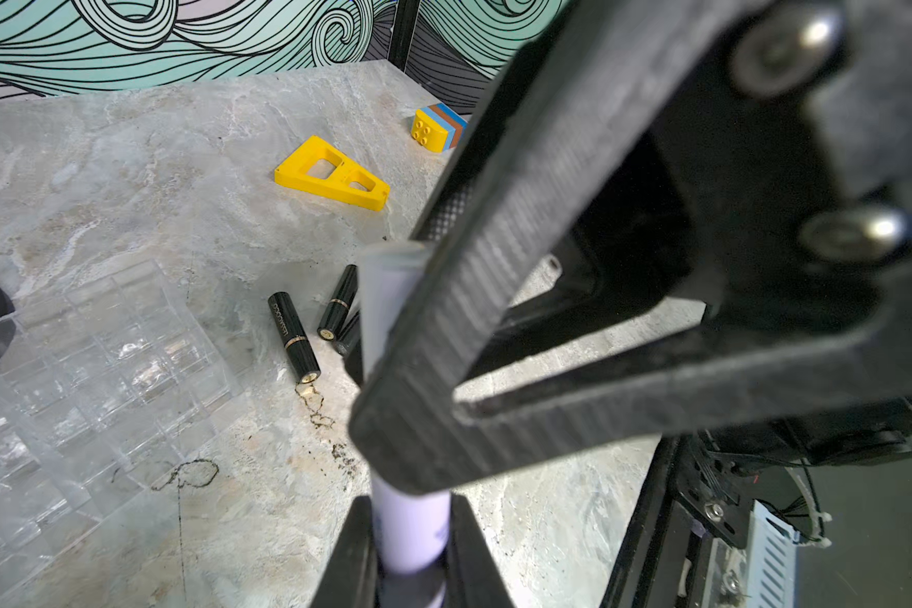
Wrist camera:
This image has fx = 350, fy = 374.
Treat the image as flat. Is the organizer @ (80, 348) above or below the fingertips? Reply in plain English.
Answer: The organizer @ (80, 348) appears above the fingertips in the image.
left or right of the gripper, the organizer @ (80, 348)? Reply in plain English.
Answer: It's left for the organizer.
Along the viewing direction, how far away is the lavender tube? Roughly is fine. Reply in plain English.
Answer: Somewhere near 64 millimeters.
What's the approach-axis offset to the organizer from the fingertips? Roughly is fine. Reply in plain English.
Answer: Approximately 159 millimeters.
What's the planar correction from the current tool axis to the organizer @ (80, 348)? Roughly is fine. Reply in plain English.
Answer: You'd move 246 millimeters to the left and 50 millimeters down.
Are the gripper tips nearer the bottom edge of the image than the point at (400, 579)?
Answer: No.
